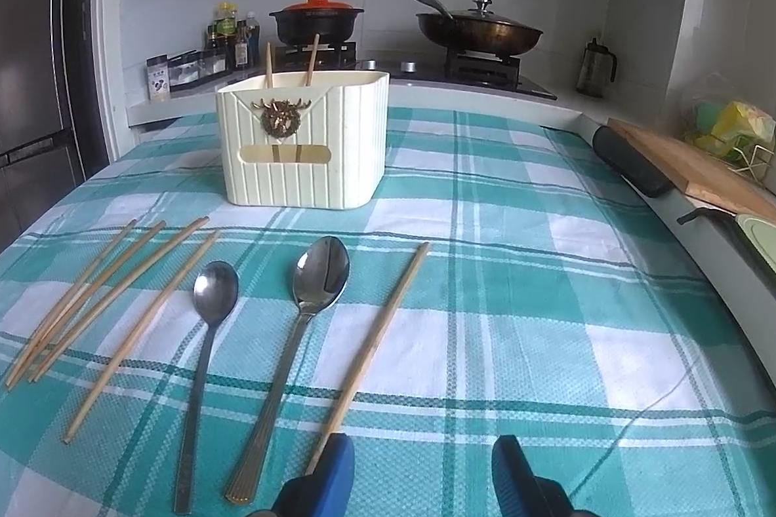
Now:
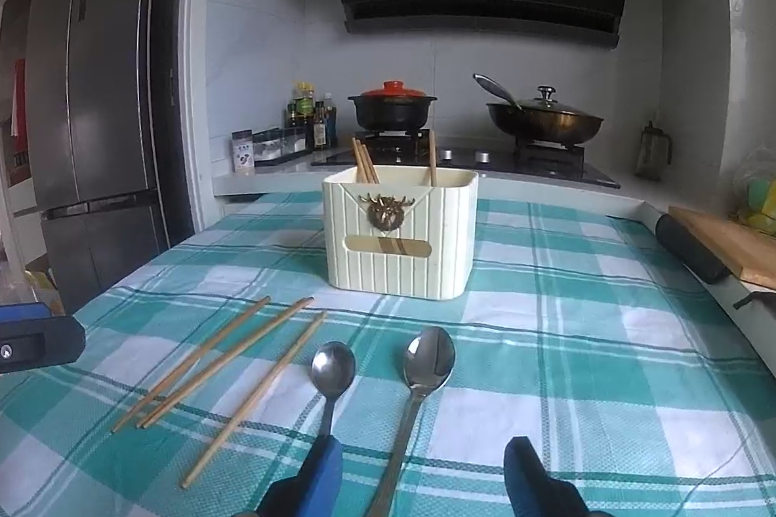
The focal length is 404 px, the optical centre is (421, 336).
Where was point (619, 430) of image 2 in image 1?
[541, 350]
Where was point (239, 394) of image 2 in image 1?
[123, 330]
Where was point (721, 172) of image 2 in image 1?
[668, 92]
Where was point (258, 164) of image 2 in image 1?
[173, 88]
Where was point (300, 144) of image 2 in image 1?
[220, 65]
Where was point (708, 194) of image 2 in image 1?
[653, 115]
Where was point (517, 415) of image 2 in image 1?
[419, 333]
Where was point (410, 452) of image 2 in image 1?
[292, 381]
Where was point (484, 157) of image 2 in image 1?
[410, 67]
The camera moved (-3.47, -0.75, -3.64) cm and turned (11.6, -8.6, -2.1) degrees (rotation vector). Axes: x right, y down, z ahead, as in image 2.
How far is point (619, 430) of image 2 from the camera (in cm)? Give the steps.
Same point in image 1: (541, 350)
Lens distortion: too large to triangulate
Depth by eye ≈ 27.0 cm
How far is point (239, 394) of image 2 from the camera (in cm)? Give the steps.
Same point in image 1: (123, 330)
Lens distortion: too large to triangulate
Depth by eye ≈ 30.0 cm
